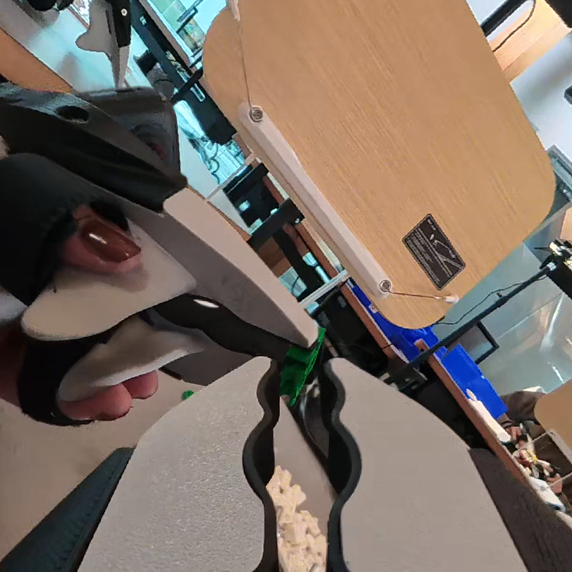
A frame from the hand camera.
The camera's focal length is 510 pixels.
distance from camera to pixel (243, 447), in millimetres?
91 mm
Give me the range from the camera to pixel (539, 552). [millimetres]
67 mm
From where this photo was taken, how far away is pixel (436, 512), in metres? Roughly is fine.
0.07 m
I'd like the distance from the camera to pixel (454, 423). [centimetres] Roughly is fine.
167 cm
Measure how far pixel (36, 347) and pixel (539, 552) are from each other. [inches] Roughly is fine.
6 in
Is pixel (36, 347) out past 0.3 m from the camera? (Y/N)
N
